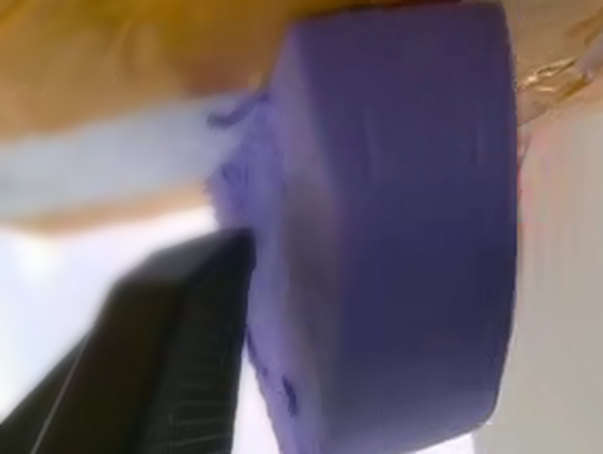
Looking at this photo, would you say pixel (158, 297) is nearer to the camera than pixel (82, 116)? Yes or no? yes
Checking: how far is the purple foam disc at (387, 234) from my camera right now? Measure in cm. 8.2 cm
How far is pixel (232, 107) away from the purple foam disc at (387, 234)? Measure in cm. 2.9 cm
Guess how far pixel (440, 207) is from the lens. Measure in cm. 8.0 cm
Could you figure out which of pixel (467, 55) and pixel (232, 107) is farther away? pixel (232, 107)
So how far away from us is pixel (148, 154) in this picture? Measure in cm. 12.0 cm
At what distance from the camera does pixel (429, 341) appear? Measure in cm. 8.9 cm
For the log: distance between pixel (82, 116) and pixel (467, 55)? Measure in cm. 4.8 cm
